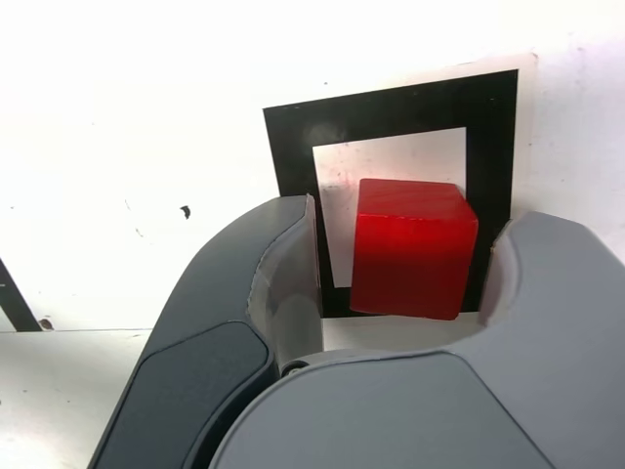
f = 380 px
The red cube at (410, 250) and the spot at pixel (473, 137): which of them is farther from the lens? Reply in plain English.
Between the spot at pixel (473, 137) and the red cube at (410, 250), the one that lies farther from the camera is the spot at pixel (473, 137).

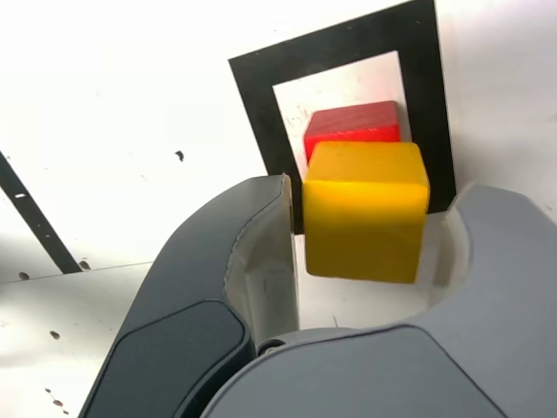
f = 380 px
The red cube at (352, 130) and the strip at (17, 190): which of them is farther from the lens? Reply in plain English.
Between the strip at (17, 190) and the red cube at (352, 130), the one that lies farther from the camera is the strip.

